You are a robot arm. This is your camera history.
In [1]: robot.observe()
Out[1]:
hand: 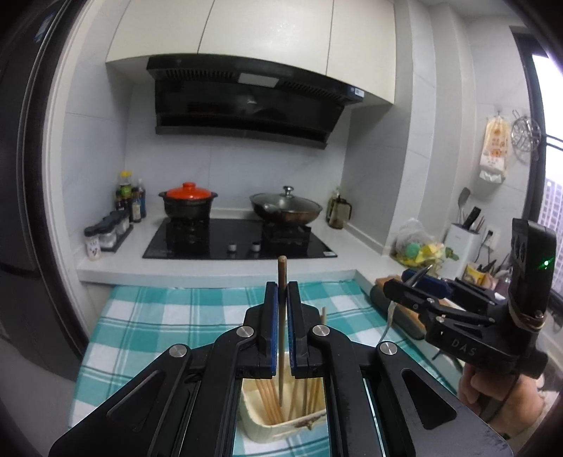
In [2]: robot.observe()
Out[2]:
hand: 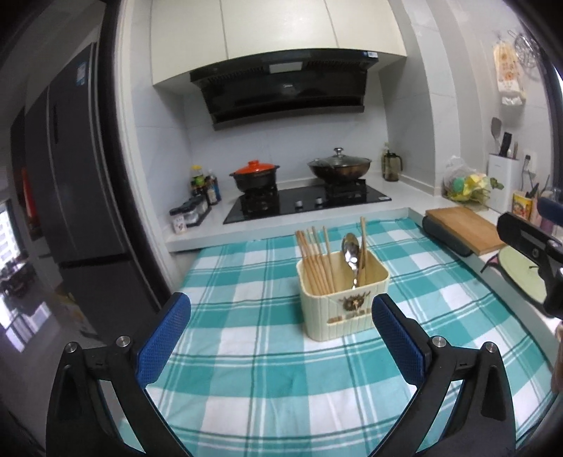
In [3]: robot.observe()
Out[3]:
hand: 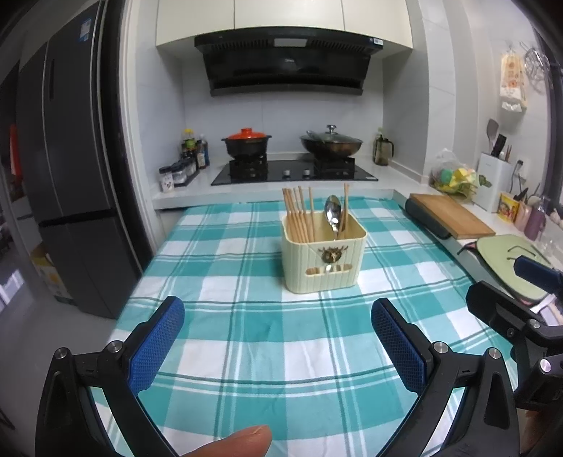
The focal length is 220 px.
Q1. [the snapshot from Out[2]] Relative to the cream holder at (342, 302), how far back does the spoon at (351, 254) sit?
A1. 3.5 in

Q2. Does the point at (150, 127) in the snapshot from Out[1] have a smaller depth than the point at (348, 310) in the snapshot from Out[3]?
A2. no

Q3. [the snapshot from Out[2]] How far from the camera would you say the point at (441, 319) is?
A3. 13.5 in

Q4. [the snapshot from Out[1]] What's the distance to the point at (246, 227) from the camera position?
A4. 40.5 in

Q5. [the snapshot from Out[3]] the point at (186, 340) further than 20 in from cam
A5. no

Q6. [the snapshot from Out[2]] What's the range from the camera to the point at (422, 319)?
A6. 14.2 in

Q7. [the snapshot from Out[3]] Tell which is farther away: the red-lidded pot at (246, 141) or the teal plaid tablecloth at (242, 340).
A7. the red-lidded pot

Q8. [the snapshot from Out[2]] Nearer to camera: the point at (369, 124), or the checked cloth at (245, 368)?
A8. the checked cloth at (245, 368)

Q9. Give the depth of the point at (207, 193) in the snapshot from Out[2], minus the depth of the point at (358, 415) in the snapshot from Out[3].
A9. 38.1 in

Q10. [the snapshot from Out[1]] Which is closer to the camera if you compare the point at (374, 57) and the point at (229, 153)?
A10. the point at (374, 57)

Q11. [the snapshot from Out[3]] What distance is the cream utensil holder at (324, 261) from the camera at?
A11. 16.1 in

